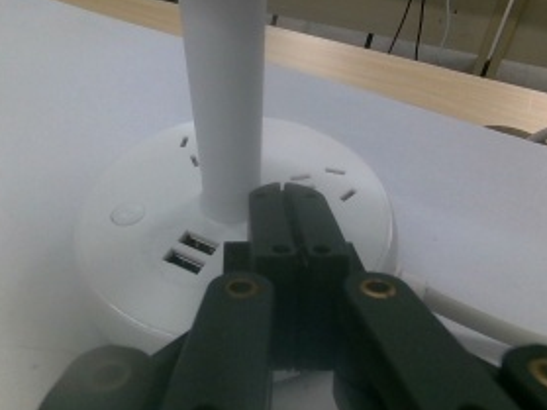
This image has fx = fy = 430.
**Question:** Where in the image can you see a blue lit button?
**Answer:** blue lit button not found

**Question:** Depth to the small round button, please. Measure in inches.
**Answer:** 5.8

**Question:** Find a stem and give the pixel.
**Answer:** (222, 87)

